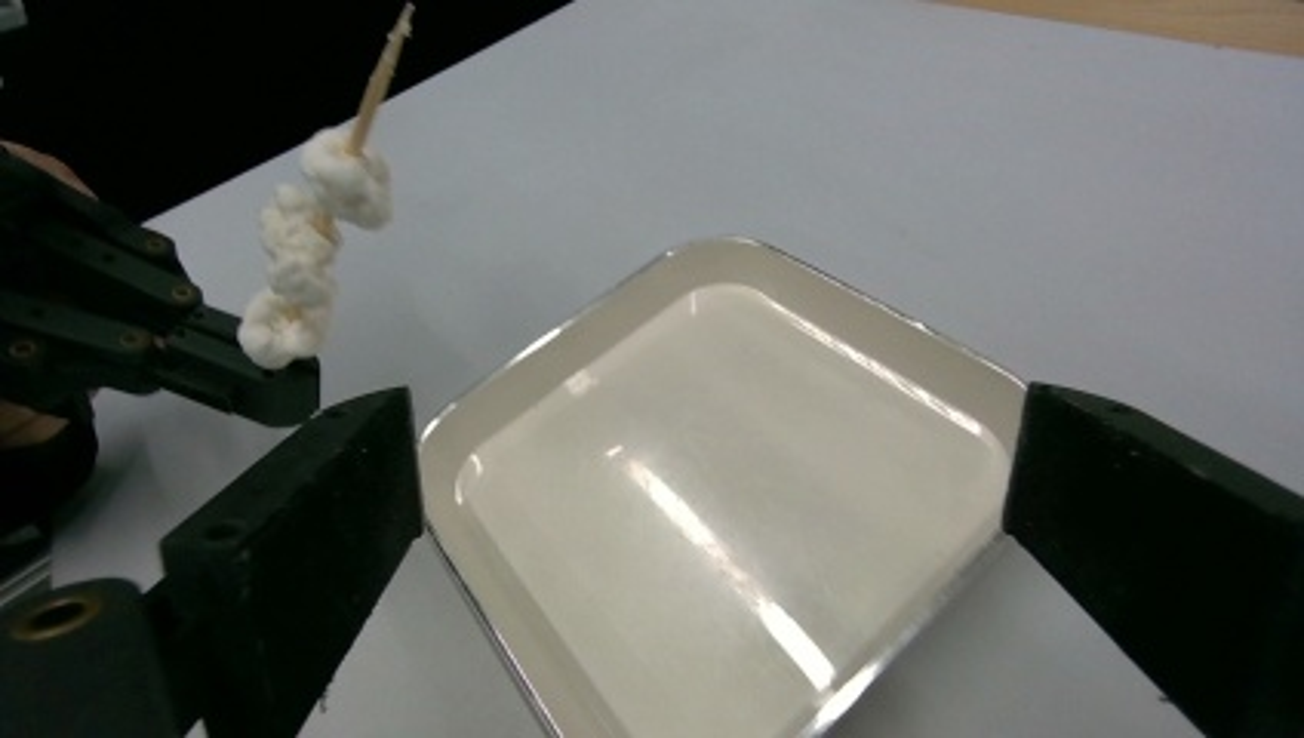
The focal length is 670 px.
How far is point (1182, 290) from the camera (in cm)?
21.0
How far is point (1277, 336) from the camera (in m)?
0.19
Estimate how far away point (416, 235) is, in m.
0.34
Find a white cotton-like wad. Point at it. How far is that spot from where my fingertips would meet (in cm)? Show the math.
Where the fingertips would meet: pixel (703, 407), depth ≈ 11.2 cm
White cotton-like wad: pixel (345, 176), depth ≈ 15.0 cm
Forward = object depth - fingertip depth = 15.0 - 11.2 = 3.8 cm
Right of the fingertips ≈ -7.8 cm
Down from the fingertips ≈ -5.0 cm
Total distance = √(forward² + right² + down²) = √(3.8² + (-7.8)² + (-5.0)²) = 10.0 cm
